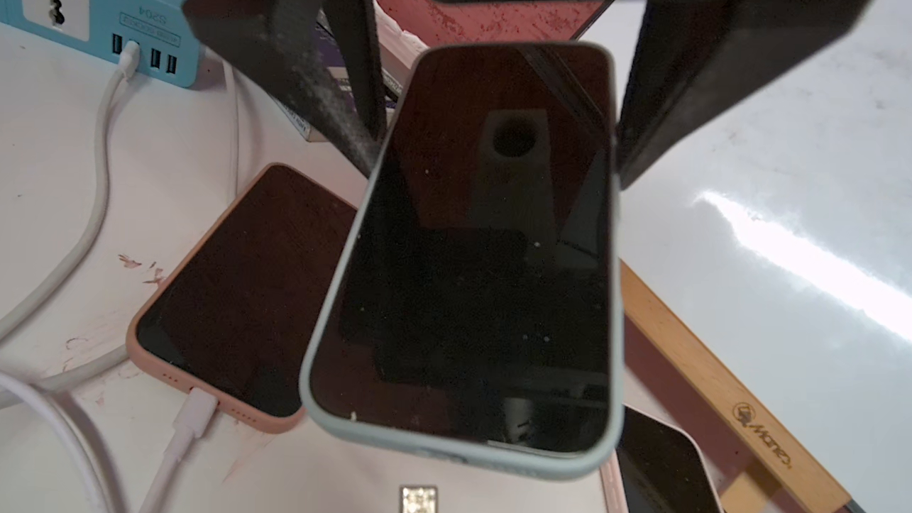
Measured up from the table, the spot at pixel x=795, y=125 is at sixteen centimetres.
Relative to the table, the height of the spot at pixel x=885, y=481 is six centimetres.
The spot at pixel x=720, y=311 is seven centimetres above the table.
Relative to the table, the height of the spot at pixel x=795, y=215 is twelve centimetres.
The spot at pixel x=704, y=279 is seven centimetres above the table.
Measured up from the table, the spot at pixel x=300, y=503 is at zero centimetres.
